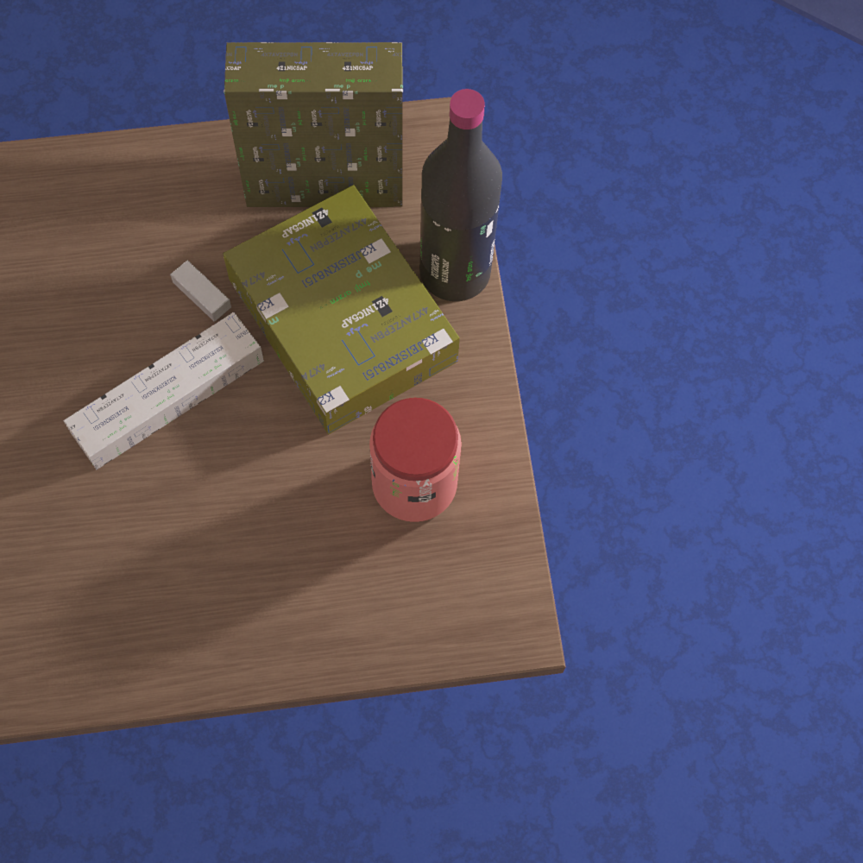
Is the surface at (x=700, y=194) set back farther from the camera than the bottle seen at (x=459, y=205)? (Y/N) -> Y
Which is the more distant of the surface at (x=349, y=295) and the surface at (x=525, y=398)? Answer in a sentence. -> Between the surface at (x=349, y=295) and the surface at (x=525, y=398), the greater distance from the camera belongs to the surface at (x=525, y=398).
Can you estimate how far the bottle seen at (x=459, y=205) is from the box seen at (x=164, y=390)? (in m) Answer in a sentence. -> The segment joining the box seen at (x=164, y=390) and the bottle seen at (x=459, y=205) has a length of 0.35 m.
